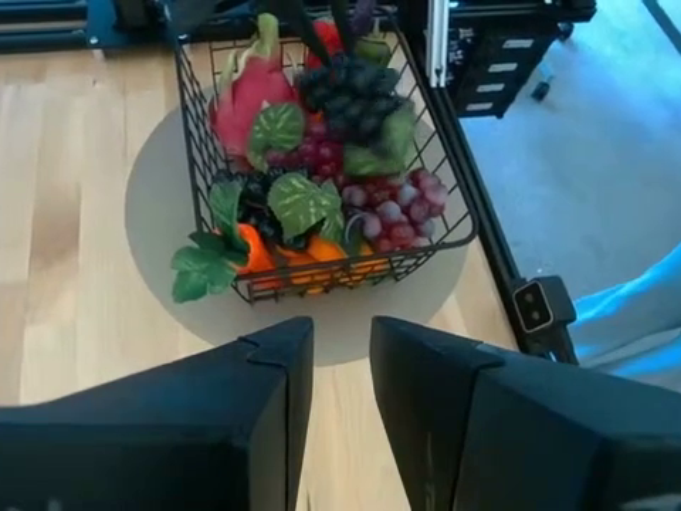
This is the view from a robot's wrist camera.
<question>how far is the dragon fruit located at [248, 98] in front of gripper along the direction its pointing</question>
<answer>Moving straight along its axis, the tool tip reaches the level of the dragon fruit located at [248, 98] after 384 millimeters.</answer>
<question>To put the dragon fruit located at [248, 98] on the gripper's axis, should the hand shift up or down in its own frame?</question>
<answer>To aim directly at the dragon fruit located at [248, 98], the end effector must shift, in its own frame, up.</answer>
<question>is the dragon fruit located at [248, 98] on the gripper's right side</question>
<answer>no</answer>
